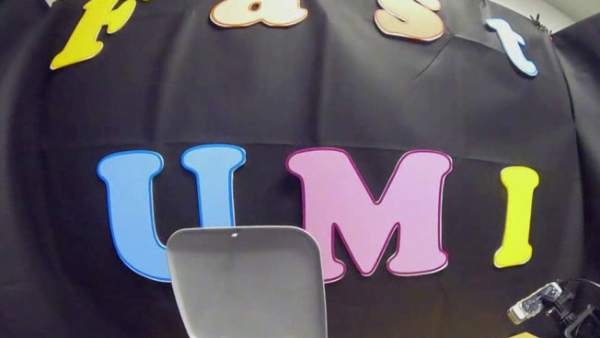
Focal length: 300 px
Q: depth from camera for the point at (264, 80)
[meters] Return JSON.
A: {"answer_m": 0.611}
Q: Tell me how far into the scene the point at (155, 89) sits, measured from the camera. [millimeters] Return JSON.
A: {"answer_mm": 593}
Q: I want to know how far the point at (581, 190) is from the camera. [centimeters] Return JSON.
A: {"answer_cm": 61.8}
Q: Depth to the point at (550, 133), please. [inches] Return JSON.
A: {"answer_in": 24.8}
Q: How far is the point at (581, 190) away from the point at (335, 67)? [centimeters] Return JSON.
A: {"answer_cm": 86.2}
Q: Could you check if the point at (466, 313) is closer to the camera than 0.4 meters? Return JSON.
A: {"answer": false}
